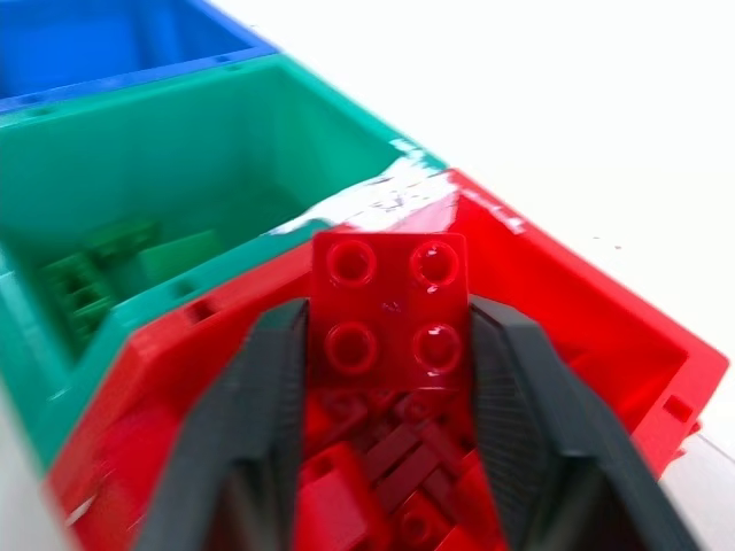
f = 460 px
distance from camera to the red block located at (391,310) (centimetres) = 8.8
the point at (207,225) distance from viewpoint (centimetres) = 25.6
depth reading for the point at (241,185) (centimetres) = 26.6
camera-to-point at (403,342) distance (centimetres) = 8.7
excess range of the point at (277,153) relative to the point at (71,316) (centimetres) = 7.9
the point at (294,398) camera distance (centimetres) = 6.9
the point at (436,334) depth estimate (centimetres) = 8.7
